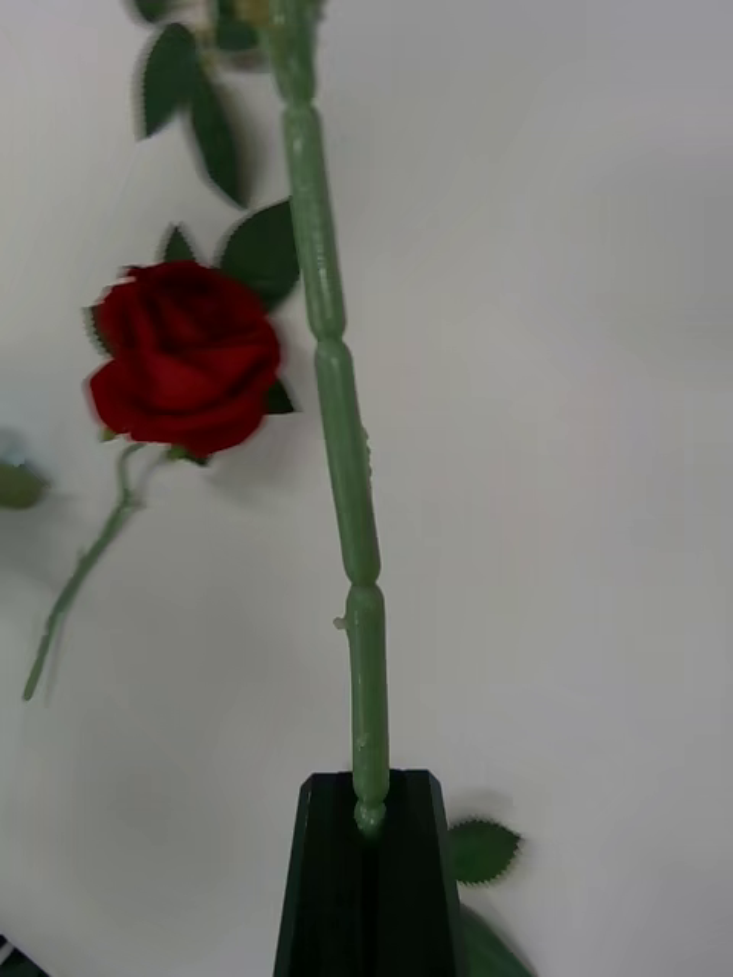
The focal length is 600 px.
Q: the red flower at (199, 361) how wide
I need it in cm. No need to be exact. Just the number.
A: 8
